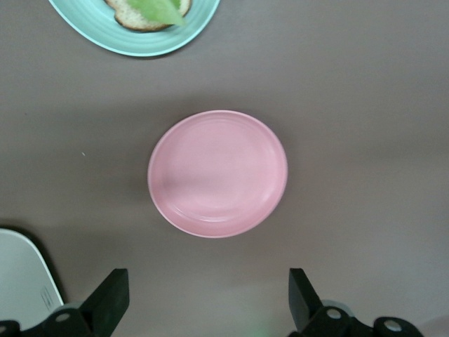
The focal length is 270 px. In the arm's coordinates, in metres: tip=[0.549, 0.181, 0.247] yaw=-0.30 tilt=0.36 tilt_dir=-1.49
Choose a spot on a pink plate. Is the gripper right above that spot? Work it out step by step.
Pink plate: at (217, 168)
Going straight down, the gripper lands at: (195, 146)
Offset right in the picture: about 0.030 m
Offset up in the picture: about -0.038 m
Picture right, in the arm's axes = (cos(yaw), sin(yaw)) = (cos(-0.30), sin(-0.30)) = (0.955, -0.296)
Picture up, in the arm's axes = (-sin(yaw), cos(yaw)) = (0.296, 0.955)
Move = offset right * picture right + offset up * picture up = 0.030 * (0.955, -0.296) + (-0.038) * (0.296, 0.955) = (0.017, -0.045) m
Target = tip + move = (0.549, 0.181) + (0.017, -0.045) = (0.566, 0.136) m
Distance to move = sqrt(0.017^2 + (-0.045)^2) = 0.048 m
Lined up (within 0.02 m)? 0.048 >= 0.02, so no
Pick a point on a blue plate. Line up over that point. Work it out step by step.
Blue plate: at (91, 17)
Going straight down, the gripper lands at: (195, 146)
Offset right in the picture: about -0.107 m
Offset up in the picture: about 0.162 m
Picture right, in the arm's axes = (cos(yaw), sin(yaw)) = (cos(-0.30), sin(-0.30)) = (0.955, -0.296)
Picture up, in the arm's axes = (-sin(yaw), cos(yaw)) = (0.296, 0.955)
Move = offset right * picture right + offset up * picture up = -0.107 * (0.955, -0.296) + 0.162 * (0.296, 0.955) = (-0.054, 0.186) m
Target = tip + move = (0.549, 0.181) + (-0.054, 0.186) = (0.495, 0.367) m
Distance to move = sqrt((-0.054)^2 + 0.186^2) = 0.194 m
Lined up before moving (within 0.02 m)? 0.194 >= 0.02, so no
